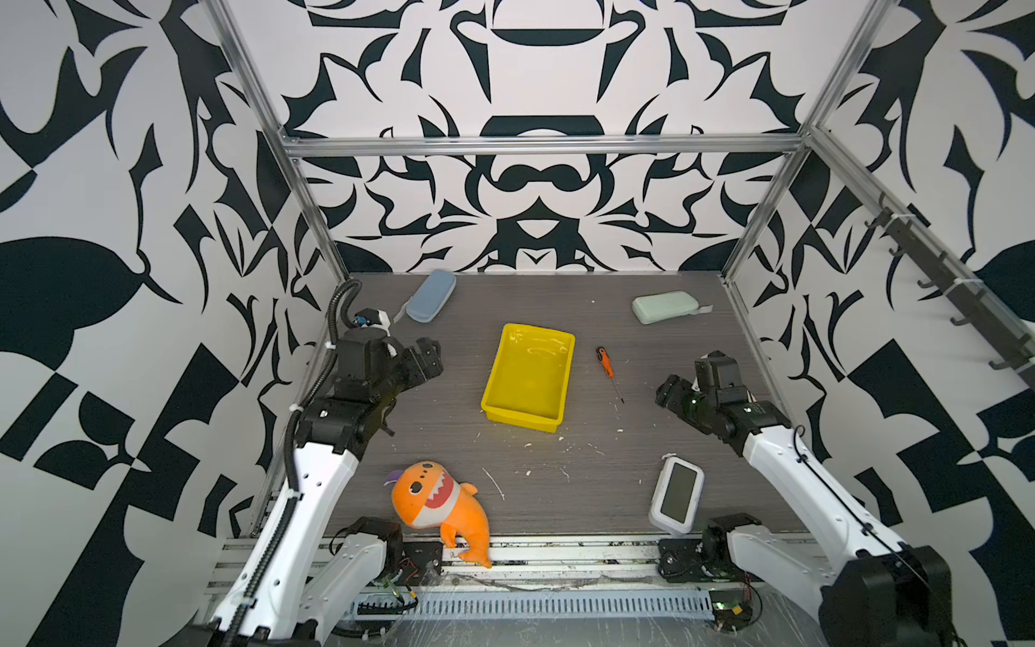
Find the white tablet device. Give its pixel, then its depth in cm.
(678, 486), 80.3 cm
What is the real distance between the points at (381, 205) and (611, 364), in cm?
73.9
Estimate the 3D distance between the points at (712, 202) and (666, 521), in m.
0.801
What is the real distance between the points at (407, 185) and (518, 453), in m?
0.712
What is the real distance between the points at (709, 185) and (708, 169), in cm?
4.8
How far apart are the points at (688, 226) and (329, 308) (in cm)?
99.4
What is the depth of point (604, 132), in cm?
95.4
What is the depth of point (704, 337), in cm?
112.5
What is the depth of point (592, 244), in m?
1.204
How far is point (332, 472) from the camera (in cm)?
45.9
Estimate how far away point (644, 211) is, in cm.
112.4
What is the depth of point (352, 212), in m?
1.117
